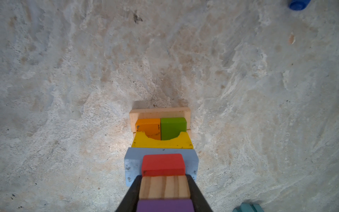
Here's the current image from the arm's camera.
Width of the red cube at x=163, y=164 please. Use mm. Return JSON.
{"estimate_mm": 15}
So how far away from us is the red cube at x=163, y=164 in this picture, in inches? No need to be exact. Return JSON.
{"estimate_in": 3}
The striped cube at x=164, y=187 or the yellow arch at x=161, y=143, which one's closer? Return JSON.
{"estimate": "striped cube"}
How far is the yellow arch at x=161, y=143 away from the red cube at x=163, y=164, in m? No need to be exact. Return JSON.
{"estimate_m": 0.03}
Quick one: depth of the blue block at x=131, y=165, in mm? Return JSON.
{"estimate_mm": 96}
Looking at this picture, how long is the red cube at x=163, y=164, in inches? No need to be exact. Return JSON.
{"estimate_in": 1}
